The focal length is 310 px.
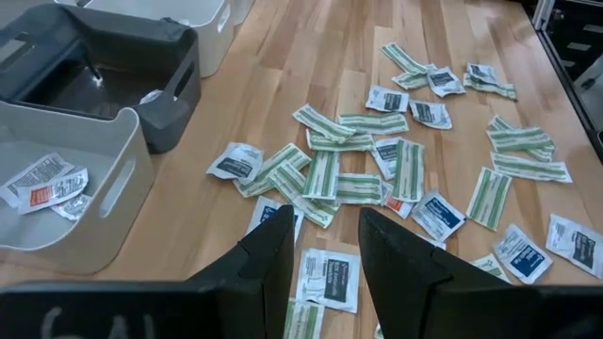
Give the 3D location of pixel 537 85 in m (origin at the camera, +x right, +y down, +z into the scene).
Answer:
(0.379, -0.141, 0.488)

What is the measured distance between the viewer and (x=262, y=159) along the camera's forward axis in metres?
0.35

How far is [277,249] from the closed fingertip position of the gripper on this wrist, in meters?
0.04

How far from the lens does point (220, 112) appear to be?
0.39 meters

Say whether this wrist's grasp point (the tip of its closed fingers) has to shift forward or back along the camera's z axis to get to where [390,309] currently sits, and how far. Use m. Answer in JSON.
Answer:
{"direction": "back", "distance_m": 0.030}

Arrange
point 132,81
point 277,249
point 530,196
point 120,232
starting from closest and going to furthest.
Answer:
1. point 277,249
2. point 120,232
3. point 530,196
4. point 132,81

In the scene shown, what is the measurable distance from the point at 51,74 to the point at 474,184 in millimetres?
531

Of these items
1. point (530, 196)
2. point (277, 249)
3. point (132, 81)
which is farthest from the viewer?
point (132, 81)

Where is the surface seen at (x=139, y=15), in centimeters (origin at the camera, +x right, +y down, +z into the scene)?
(-26.0, -24.8, 47.9)

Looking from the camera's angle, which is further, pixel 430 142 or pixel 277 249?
pixel 430 142

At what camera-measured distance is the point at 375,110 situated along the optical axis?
0.42 m

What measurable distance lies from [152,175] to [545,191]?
1.478 feet

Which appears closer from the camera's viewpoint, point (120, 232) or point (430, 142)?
point (120, 232)

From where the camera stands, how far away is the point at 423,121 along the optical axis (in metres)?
0.41

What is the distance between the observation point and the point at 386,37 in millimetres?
527

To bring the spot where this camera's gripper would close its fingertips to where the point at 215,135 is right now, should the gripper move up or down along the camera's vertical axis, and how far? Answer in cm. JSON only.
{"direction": "up", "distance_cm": 6.3}

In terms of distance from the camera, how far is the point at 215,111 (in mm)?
389

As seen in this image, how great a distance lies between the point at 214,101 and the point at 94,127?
0.14 metres

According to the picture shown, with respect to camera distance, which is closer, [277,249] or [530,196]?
[277,249]

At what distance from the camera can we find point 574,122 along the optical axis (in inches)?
17.40

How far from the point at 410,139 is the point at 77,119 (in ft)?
1.21

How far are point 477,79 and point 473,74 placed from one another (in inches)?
0.42

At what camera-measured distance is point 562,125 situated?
435 mm

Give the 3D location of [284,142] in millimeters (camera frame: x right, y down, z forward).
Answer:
(-24, -35, 369)

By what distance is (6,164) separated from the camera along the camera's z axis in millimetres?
315

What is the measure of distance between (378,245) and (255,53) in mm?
441

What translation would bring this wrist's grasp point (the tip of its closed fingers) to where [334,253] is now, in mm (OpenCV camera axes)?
(20, 60, 184)
